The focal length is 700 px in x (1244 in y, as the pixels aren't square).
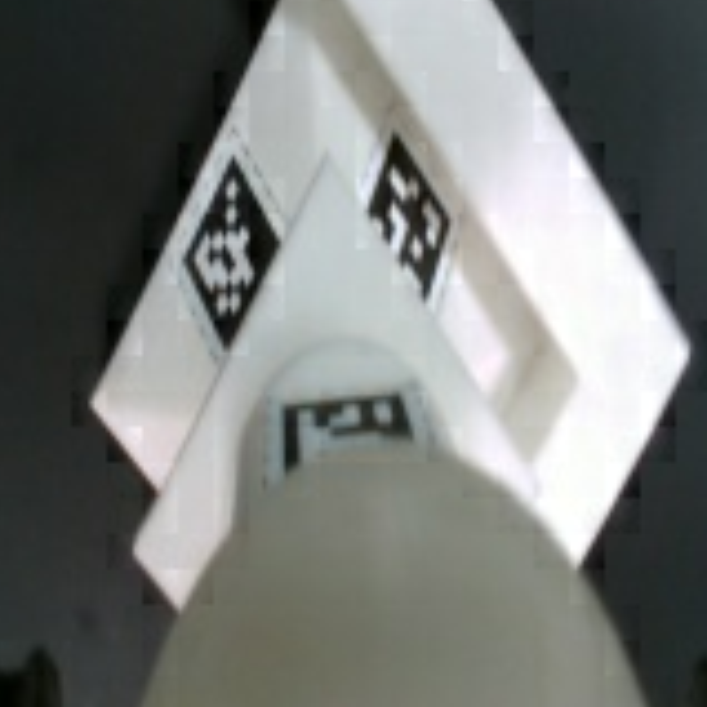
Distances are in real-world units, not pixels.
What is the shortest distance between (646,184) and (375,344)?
107mm

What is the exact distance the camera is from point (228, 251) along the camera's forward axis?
0.560 ft

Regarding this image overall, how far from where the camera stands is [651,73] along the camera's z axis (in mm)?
194

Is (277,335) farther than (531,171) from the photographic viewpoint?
No

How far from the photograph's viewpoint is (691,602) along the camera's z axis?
22.1 cm

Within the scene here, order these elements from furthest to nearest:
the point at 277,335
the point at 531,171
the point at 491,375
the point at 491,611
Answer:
the point at 491,375, the point at 531,171, the point at 277,335, the point at 491,611

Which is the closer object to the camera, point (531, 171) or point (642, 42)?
point (531, 171)

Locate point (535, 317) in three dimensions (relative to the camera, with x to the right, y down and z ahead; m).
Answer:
(0.047, -0.005, 0.185)

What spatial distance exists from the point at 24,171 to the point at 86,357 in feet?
0.10

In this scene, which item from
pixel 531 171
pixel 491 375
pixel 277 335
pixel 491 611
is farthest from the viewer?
pixel 491 375

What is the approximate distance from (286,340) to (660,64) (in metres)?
0.12

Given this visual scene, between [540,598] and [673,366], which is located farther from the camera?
[673,366]

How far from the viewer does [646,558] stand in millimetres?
217

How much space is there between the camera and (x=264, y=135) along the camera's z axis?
169mm

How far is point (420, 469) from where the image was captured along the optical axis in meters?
0.08

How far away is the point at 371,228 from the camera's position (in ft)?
0.42

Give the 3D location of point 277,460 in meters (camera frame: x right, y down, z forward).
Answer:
(-0.011, 0.009, 0.105)

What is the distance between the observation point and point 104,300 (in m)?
0.19

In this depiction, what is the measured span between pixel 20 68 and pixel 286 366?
0.10m

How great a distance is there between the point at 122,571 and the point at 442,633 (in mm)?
149

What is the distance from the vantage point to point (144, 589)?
7.91 inches

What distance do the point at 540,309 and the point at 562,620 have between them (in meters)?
0.10

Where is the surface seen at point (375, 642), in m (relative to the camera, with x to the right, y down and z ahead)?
(0.002, 0.017, 0.071)
